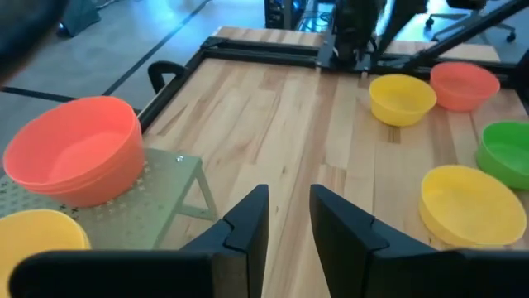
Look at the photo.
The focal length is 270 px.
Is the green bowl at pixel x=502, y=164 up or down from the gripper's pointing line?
It's down in the gripper's frame.
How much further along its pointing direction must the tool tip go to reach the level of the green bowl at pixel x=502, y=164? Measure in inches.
Around 10.6 in forward.
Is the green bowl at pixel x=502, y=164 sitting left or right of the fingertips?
Right, no doubt.
